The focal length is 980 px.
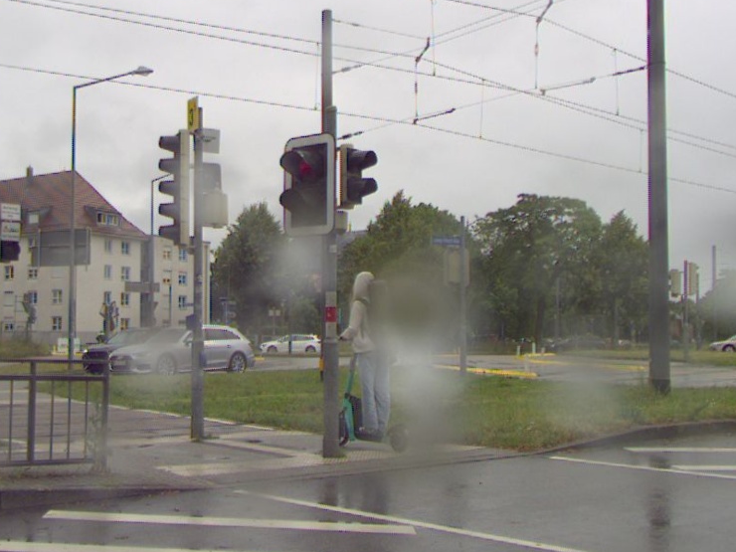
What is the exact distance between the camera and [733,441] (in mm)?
11759

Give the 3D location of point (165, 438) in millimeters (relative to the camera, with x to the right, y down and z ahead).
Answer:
(-2314, 1785, 10966)

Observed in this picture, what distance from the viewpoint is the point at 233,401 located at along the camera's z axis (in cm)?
1610

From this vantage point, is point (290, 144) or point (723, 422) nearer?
point (290, 144)

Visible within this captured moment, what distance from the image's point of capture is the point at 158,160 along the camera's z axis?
38.9ft

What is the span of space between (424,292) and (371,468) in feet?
229

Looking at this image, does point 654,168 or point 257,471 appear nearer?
point 257,471

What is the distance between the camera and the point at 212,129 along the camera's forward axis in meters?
12.6

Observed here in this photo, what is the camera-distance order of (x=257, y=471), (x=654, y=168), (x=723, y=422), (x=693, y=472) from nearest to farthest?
(x=257, y=471)
(x=693, y=472)
(x=723, y=422)
(x=654, y=168)

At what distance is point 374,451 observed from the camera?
33.6 ft

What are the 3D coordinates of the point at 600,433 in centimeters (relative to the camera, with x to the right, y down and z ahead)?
(255, 172, 1188)

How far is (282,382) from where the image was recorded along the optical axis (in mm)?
21016

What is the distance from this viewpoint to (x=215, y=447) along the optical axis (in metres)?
10.1

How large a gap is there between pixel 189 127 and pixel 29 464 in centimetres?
539

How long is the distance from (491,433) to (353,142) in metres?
3.59

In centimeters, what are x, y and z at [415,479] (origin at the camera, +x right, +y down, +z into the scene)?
(46, 208, 1063)

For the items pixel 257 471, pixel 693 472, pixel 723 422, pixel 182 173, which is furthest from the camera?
pixel 723 422

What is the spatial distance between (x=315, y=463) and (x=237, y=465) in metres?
0.79

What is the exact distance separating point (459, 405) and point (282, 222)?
19.2 feet

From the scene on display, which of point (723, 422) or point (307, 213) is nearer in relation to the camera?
point (307, 213)

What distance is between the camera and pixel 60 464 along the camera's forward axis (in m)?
7.96

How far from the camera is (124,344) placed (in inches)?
996

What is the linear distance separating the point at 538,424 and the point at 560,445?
52cm
